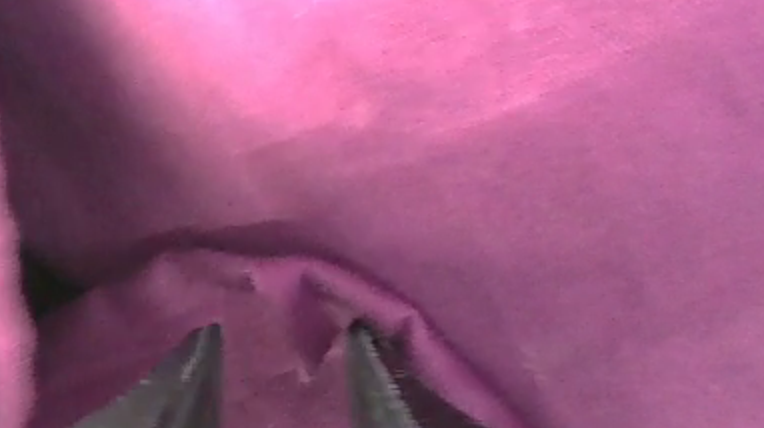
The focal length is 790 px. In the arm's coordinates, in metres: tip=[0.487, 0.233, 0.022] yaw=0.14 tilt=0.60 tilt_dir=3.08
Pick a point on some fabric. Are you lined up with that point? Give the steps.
Fabric: at (509, 55)
Where the gripper would land if lowered vertically: (284, 337)
Gap right in the image ≈ 0.029 m
Gap up in the image ≈ 0.067 m
Image right, in the arm's axes = (cos(yaw), sin(yaw)) = (cos(0.14), sin(0.14)) = (0.990, 0.140)
Image up, in the arm's axes = (-sin(yaw), cos(yaw)) = (-0.140, 0.990)
Move = gap right × image right + gap up × image up = 0.029 × (0.990, 0.140) + 0.067 × (-0.140, 0.990) = (0.019, 0.070) m
New position = tip + move = (0.487, 0.233) + (0.019, 0.070) = (0.506, 0.303) m
Length of the move = √(0.019² + 0.070²) = 0.073 m
Lined up (within 0.02 m)? 0.073 ≥ 0.02, so no
